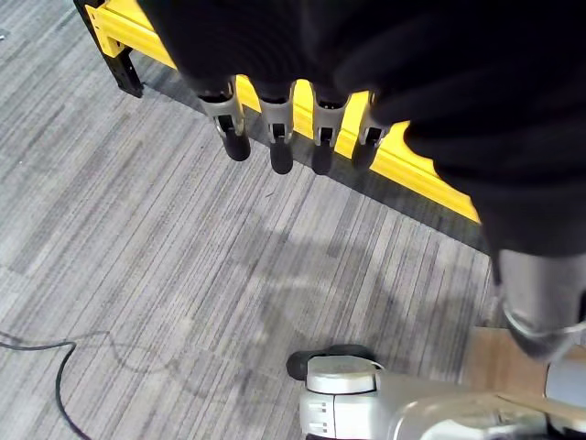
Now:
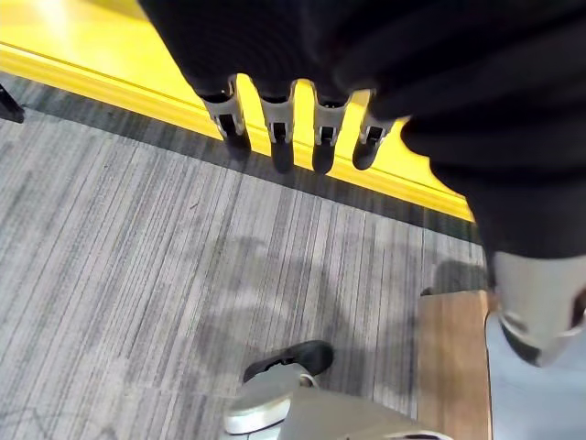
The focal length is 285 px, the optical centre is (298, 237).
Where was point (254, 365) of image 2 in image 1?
[298, 353]
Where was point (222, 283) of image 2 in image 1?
[282, 271]
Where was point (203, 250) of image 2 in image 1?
[270, 237]
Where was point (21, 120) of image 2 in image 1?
[140, 95]
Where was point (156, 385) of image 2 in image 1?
[211, 349]
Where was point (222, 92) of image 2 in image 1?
on the gripper
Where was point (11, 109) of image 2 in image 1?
[134, 84]
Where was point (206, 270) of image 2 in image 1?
[270, 256]
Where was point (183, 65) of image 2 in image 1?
on the gripper
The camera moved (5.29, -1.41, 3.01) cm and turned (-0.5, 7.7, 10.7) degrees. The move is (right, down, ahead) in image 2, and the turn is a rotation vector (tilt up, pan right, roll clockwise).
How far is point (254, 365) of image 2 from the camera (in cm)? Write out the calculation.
Match in image 1: (298, 353)
Lens distortion: small
Without the rotation = (298, 353) rotated by (0.5, -7.7, -10.7) degrees = (281, 352)
Parallax in x = 281 - 254 = 27 px
Pixels from centre = 281 - 298 = -17 px
Depth = (focal length * move right - pixels from centre * move ahead) / parallax = (285 * 5.29 - (-17) * 3.01) / 27 = (1507.65 - (-51.17)) / 27 = 1558.82 / 27 = 57.7 cm
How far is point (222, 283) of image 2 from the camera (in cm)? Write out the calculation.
Match in image 1: (282, 271)
Lens distortion: small
Without the rotation = (282, 271) rotated by (0.5, -7.7, -10.7) degrees = (250, 275)
Parallax in x = 250 - 222 = 28 px
Pixels from centre = 250 - 298 = -48 px
Depth = (focal length * move right - pixels from centre * move ahead) / parallax = (285 * 5.29 - (-48) * 3.01) / 28 = (1507.65 - (-144.48)) / 28 = 1652.13 / 28 = 59.0 cm
